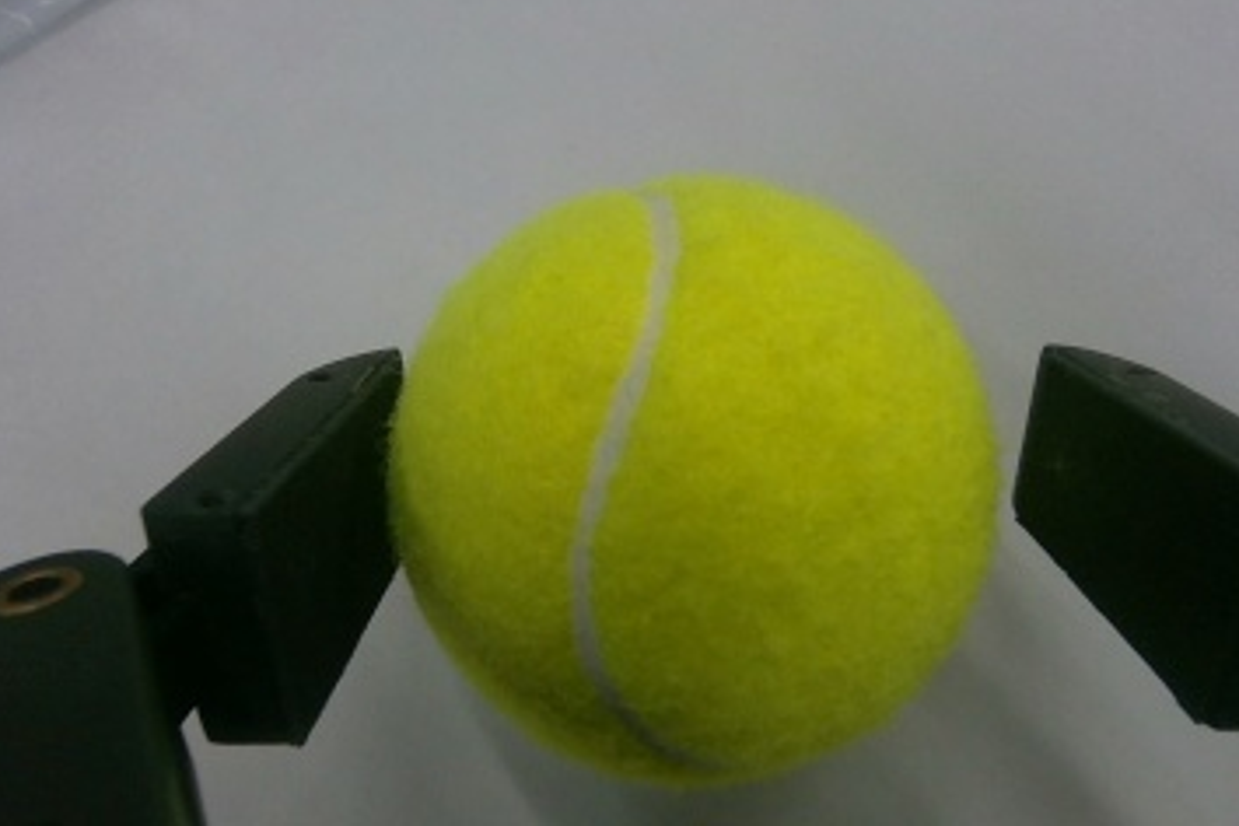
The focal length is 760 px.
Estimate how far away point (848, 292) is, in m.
0.069
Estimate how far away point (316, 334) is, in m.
0.140
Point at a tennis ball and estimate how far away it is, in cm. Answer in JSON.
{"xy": [694, 439], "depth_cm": 6.1}
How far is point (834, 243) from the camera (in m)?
0.072
